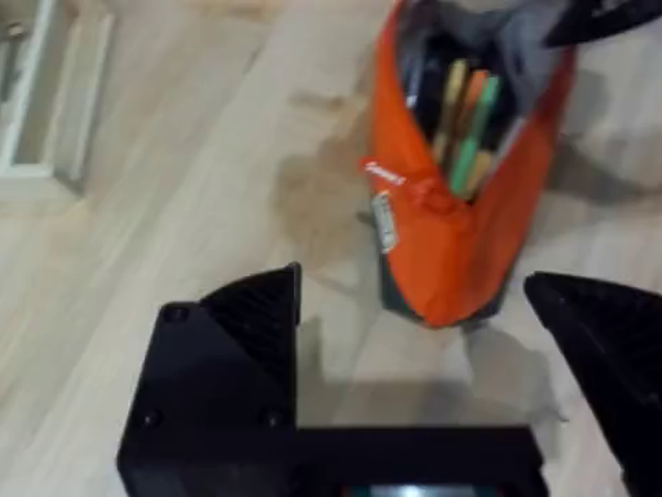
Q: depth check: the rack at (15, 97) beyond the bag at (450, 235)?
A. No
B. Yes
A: B. Yes
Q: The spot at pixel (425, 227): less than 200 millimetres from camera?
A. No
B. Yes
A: A. No
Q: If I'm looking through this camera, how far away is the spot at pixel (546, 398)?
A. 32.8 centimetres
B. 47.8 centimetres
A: A. 32.8 centimetres
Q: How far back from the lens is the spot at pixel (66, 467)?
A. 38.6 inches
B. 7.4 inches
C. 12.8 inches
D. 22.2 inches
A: C. 12.8 inches
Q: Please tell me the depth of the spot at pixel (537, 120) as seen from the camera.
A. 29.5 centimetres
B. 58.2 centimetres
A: A. 29.5 centimetres
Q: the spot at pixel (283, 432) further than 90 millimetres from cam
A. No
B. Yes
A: B. Yes
